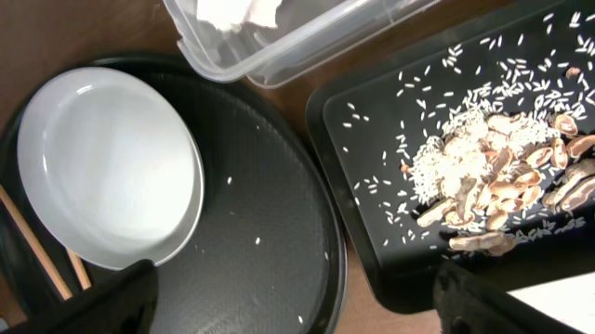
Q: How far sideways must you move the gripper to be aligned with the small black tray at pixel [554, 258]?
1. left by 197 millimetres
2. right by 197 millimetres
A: 2. right by 197 millimetres
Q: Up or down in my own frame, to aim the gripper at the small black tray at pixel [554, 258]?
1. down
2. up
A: 1. down
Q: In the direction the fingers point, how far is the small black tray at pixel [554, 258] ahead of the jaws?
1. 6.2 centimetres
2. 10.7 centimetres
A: 2. 10.7 centimetres
